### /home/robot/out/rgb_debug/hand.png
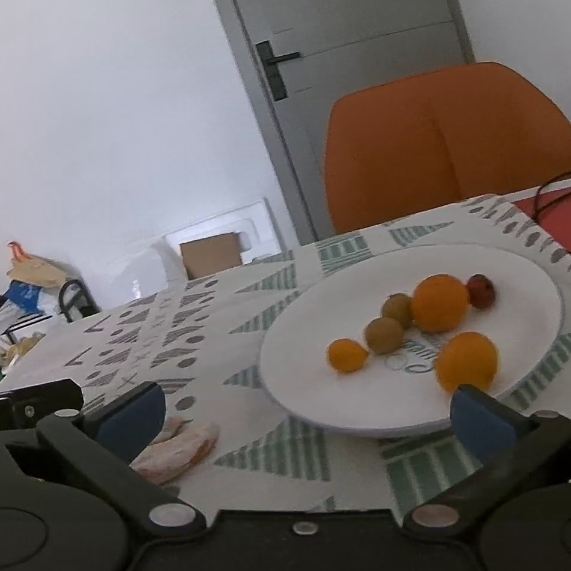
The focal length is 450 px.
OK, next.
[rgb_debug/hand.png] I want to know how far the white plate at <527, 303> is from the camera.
~0.282 m
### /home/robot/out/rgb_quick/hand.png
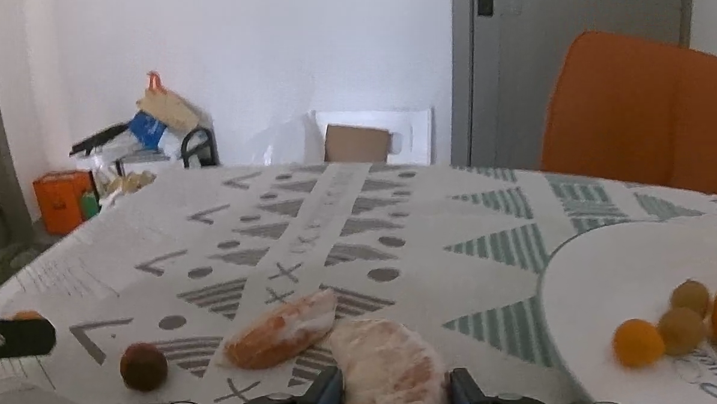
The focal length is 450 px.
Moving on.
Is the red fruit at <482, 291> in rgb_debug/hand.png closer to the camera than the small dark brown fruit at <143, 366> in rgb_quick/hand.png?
no
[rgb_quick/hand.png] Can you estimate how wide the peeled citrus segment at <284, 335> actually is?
~0.029 m
